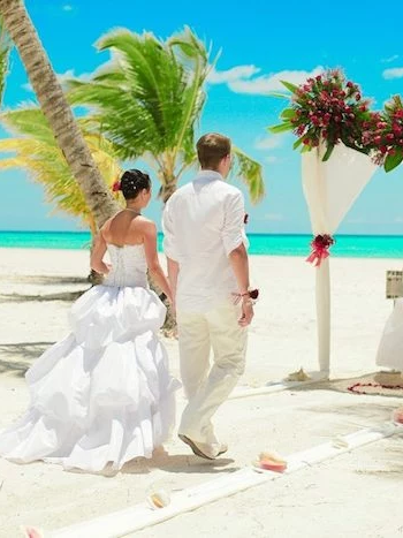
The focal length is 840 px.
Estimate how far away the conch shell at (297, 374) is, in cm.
864.1
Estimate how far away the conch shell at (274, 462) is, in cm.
500.0
